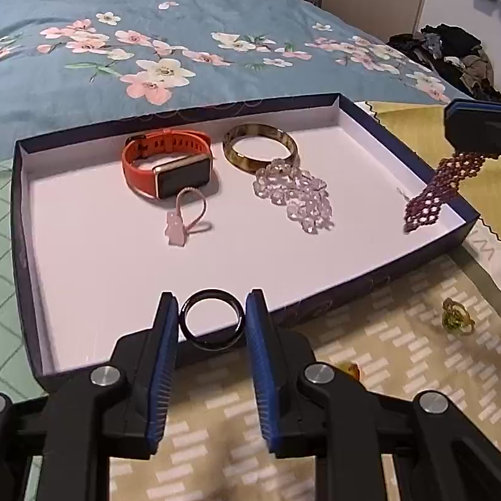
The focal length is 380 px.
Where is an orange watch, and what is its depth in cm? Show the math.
Position in the image: (166, 180)
Edge pixels: (123, 170), (212, 157)
Size in pixels = √((212 − 123)² + (170 − 157)²) = 90 px
Physical size ≈ 6.2 cm
Depth = focal length × physical size ÷ size in pixels = 380 × 6.2 ÷ 90 = 26.2 cm
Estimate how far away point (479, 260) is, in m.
0.240
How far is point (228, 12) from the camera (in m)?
1.017
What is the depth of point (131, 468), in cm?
13.5
